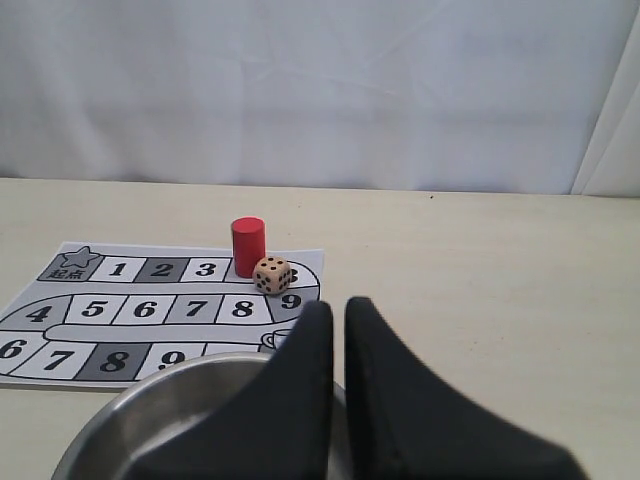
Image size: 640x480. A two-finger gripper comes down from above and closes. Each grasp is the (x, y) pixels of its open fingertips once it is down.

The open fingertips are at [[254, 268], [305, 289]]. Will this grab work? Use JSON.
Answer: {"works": false, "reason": "blocked"}

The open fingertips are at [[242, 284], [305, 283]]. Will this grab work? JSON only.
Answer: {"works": false, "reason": "blocked"}

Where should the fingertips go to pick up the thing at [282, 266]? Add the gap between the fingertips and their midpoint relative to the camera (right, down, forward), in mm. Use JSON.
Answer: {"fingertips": [[253, 299], [293, 269]], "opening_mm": 63, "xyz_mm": [-45, 63, 493]}

